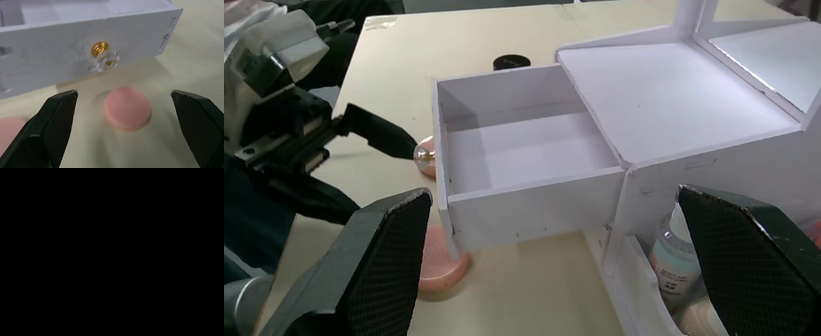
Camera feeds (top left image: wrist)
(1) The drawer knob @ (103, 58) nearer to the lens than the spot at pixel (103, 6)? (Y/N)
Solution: Y.
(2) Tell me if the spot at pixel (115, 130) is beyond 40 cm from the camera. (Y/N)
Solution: N.
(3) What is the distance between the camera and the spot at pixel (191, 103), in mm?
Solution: About 78 mm.
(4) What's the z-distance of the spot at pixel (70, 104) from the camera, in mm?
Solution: About 87 mm.
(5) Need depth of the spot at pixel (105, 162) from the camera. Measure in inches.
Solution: About 5.0 in.
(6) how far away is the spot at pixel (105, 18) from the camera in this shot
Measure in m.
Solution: About 0.097 m.
